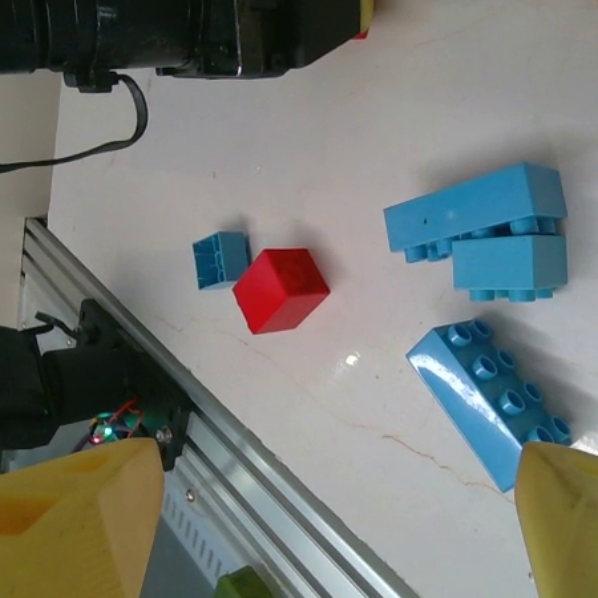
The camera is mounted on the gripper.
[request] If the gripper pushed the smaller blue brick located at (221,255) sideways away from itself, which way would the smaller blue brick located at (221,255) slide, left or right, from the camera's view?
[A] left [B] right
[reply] [A] left
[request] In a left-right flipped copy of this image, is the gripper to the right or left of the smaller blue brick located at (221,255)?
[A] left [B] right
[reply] [A] left
